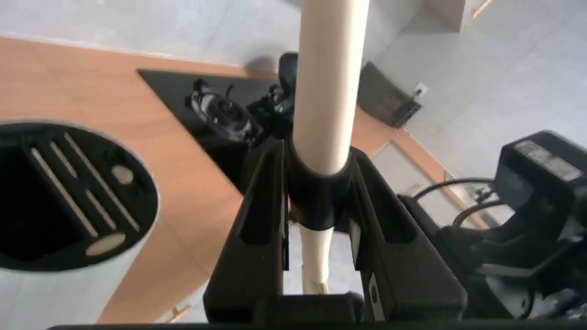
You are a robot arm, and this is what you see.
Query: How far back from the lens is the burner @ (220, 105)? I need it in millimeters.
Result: 786
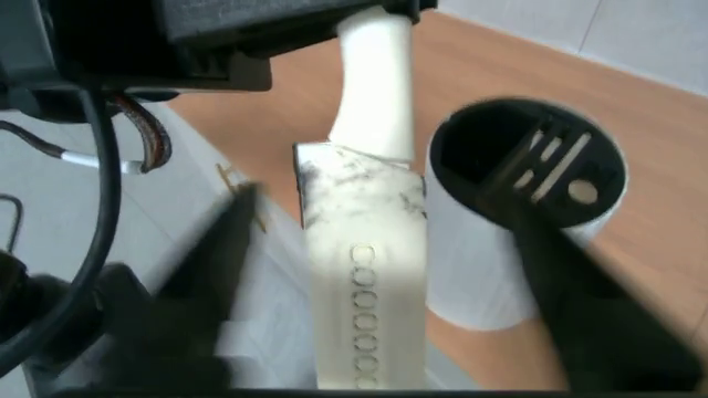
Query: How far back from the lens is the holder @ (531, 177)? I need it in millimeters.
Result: 264
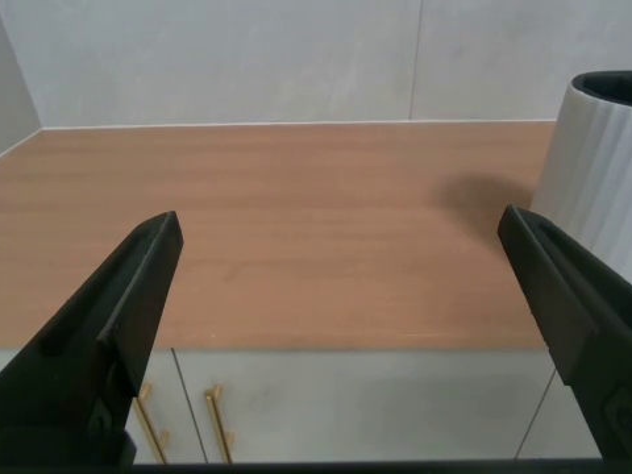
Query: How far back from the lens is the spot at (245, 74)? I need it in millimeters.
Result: 793
